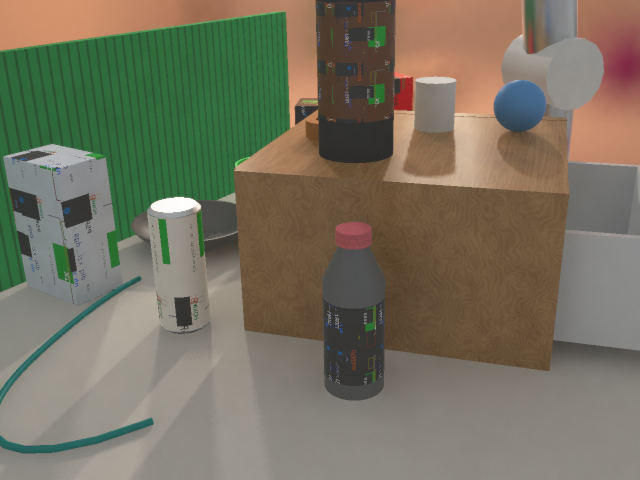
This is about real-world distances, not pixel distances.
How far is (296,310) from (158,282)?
0.470 feet

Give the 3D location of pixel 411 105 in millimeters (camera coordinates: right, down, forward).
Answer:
(136, -199, 1090)

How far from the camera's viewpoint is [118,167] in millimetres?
1243

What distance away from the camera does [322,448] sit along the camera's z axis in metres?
0.586

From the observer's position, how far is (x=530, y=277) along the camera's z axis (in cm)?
65.6

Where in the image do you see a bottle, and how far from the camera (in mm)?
(353, 316), 615 mm

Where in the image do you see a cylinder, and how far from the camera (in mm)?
(434, 104), 817 mm

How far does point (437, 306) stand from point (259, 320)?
0.186 meters

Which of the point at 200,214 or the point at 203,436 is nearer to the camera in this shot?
the point at 203,436

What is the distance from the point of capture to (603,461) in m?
0.565

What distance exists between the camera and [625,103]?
3.835 m

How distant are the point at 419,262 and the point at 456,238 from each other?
0.139 ft

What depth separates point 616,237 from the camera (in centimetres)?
64.9

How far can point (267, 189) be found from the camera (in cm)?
70.1

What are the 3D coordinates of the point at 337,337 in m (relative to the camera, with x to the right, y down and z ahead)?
(0.015, 0.083, 0.628)

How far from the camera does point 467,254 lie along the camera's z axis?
2.183ft

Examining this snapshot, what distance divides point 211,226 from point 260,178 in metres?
0.357

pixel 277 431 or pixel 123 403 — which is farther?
pixel 123 403

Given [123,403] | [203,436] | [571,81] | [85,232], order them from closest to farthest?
[203,436]
[123,403]
[85,232]
[571,81]
